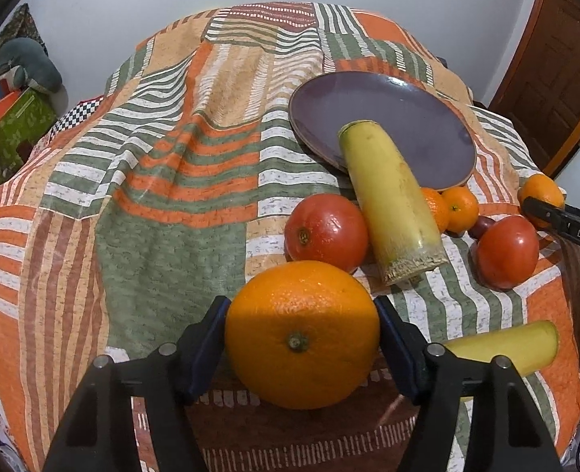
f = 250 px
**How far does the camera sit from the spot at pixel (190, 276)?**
Approx. 13.7cm.

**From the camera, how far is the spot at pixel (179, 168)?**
Approx. 18.0cm.

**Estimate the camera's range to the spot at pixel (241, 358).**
Approx. 8.2cm.

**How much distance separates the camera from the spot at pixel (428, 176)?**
Approx. 17.6cm.

